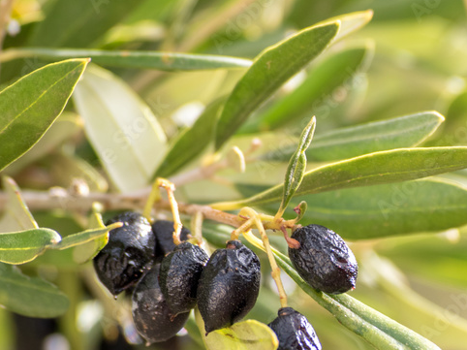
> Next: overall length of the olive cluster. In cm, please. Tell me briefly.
It measures roughly 4.8 centimetres.
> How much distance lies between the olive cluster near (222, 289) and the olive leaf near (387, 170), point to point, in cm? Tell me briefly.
The distance is about 3.9 centimetres.
